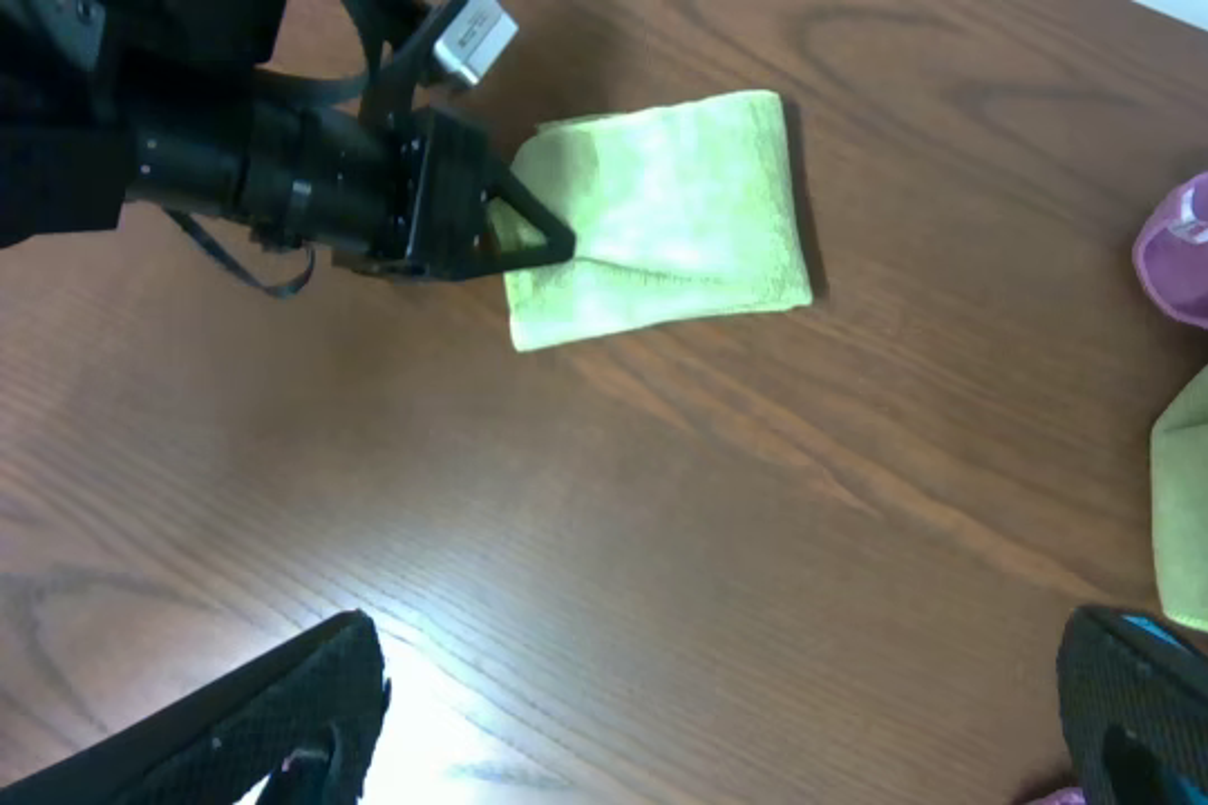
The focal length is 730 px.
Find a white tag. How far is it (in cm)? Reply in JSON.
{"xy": [1191, 231], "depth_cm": 38.6}
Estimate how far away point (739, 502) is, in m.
0.374
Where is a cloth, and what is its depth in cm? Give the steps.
Pixel: (663, 180)
Edges: (630, 114), (663, 321)
Size in the image = √((663 - 630)² + (321 - 114)²) = 210 px
True size ≈ 11.5 cm
Depth = focal length × true size / size in the image = 730 × 11.5 / 210 = 40.0 cm
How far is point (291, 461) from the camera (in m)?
0.373
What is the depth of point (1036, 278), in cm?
40.0
